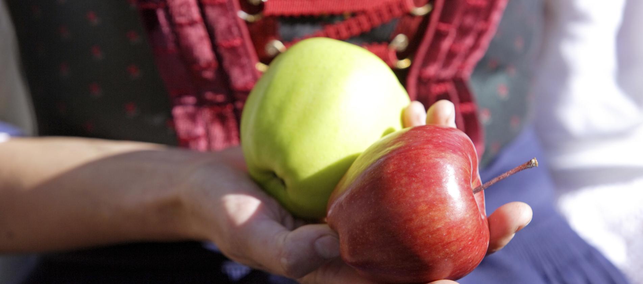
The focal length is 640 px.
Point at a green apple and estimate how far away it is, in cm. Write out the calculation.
Location: (317, 119)
Endpoints: (264, 189), (368, 52)
Span in pixels = sqrt((368 - 264)**2 + (189 - 52)**2) = 172 px
True span ~ 7.4 cm
Depth = focal length * true span / span in pixels = 640 * 7.4 / 172 = 27.5 cm
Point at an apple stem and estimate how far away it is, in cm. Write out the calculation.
Location: (507, 174)
Endpoints: (473, 191), (537, 160)
Span in pixels = sqrt((537 - 473)**2 + (191 - 160)**2) = 71 px
True span ~ 2.7 cm
Depth = focal length * true span / span in pixels = 640 * 2.7 / 71 = 24.3 cm
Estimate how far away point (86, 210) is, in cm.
32.3
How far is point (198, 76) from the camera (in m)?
0.336
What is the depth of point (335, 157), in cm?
27.1
